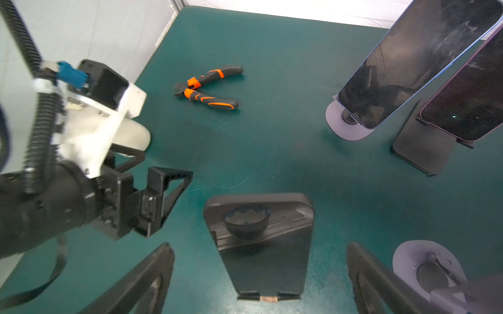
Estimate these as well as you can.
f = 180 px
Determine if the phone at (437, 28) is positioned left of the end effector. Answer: No
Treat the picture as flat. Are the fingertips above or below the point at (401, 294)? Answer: Above.
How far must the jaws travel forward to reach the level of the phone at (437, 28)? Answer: 15 centimeters.
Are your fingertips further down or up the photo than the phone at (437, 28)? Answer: Down.
